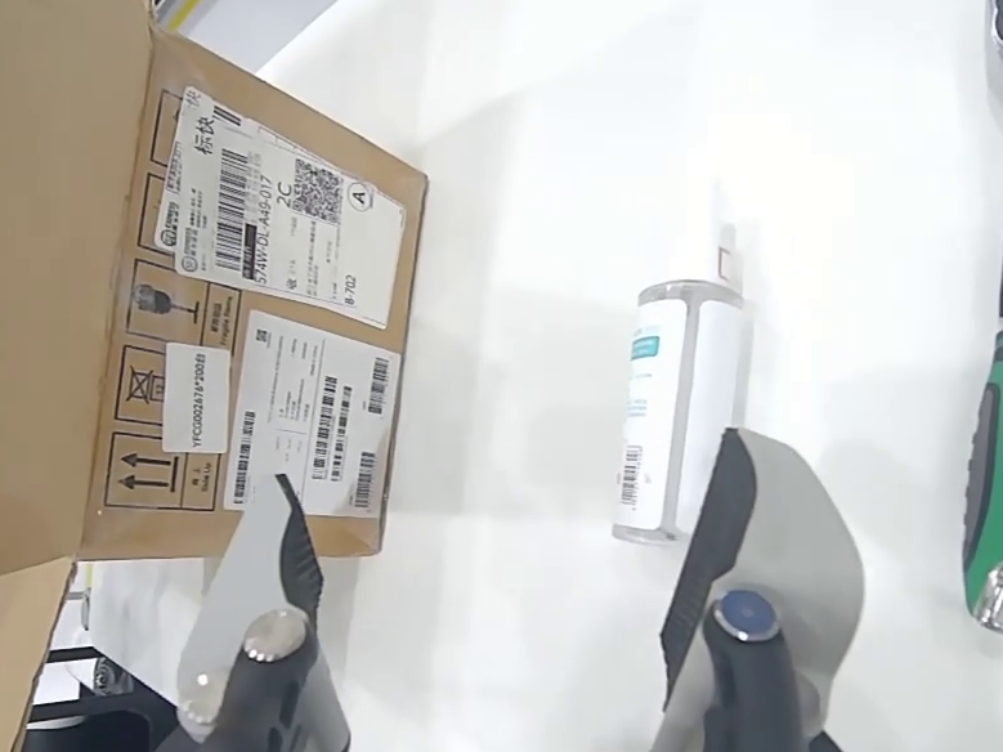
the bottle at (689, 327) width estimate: 3.9 cm.
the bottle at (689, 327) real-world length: 9.7 cm.
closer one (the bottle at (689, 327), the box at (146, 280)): The bottle.
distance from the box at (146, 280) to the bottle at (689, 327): 23.1 cm.
